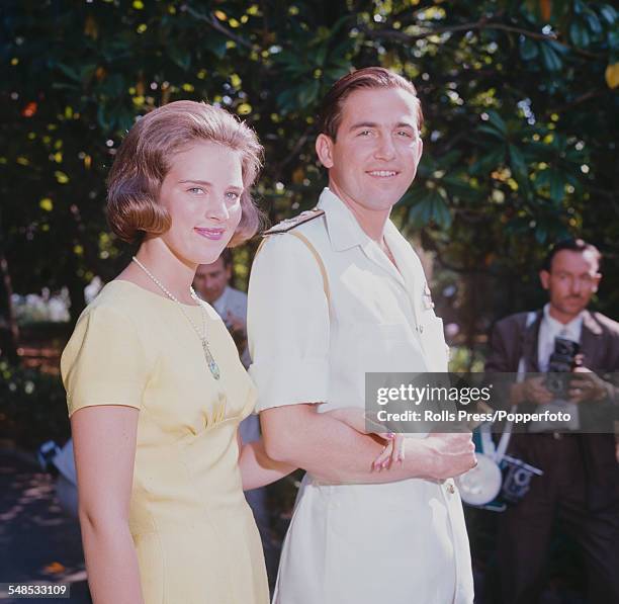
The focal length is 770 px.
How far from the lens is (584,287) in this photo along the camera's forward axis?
4.41m

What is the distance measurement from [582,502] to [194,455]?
3.23 m

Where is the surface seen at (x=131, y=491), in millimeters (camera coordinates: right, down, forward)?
(-383, 408, 1668)

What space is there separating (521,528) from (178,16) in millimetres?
3455

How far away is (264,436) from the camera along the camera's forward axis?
6.09ft

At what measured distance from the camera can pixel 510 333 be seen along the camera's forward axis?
14.9 feet

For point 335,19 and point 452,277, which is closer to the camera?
point 335,19

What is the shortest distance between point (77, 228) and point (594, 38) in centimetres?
529

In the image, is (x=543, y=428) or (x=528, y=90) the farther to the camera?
(x=528, y=90)

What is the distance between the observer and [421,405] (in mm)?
1979

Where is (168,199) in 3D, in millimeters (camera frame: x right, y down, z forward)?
(-328, -237, 1798)

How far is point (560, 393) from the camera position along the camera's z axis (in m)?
4.21

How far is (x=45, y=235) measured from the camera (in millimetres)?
10281

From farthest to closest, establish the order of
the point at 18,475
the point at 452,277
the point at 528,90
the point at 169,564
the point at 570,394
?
the point at 452,277 > the point at 18,475 > the point at 528,90 > the point at 570,394 > the point at 169,564

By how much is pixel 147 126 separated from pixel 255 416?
3422mm

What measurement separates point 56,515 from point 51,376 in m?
4.31

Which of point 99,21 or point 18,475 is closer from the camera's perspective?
point 99,21

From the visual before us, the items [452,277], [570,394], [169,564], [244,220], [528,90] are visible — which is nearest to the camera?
[169,564]

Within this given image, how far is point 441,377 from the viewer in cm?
209

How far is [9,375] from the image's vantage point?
1149cm

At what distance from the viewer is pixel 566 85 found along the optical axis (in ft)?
16.6

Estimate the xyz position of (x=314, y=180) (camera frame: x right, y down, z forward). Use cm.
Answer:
(3, -79, 501)

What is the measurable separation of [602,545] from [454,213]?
107 inches
